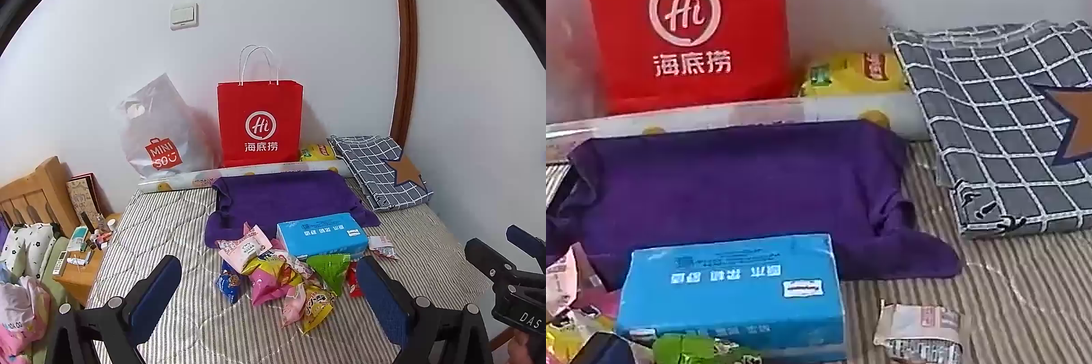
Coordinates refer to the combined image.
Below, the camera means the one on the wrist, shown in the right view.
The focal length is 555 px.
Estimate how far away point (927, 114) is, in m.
0.548
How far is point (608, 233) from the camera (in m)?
0.494
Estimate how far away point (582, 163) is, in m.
0.547
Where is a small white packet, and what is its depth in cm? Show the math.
Pixel: (921, 334)
Edge pixels: (879, 316), (963, 352)
Size in pixels = √((963 − 879)² + (352 − 316)²) = 91 px
Physical size ≈ 6.6 cm
Distance = focal length × physical size ÷ size in pixels = 555 × 6.6 ÷ 91 = 40.3 cm
